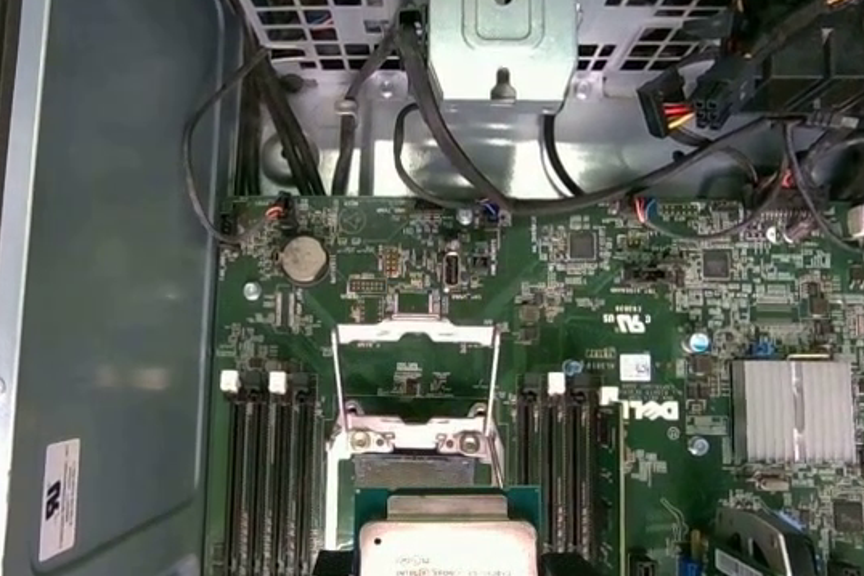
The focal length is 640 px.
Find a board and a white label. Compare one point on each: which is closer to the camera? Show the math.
Board: at (657, 315), depth: about 27.6 cm
White label: at (60, 498), depth: about 17.0 cm
Comparison: 17.0 < 27.6
Closer to the camera: white label
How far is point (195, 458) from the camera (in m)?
0.270
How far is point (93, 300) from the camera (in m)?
0.184
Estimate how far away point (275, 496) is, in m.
0.272
